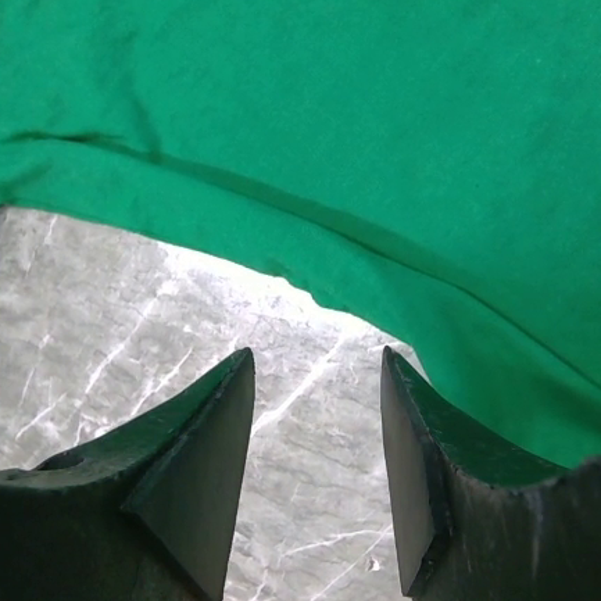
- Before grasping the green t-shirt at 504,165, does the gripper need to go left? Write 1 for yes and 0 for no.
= 0
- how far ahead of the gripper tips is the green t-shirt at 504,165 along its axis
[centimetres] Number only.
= 8.7
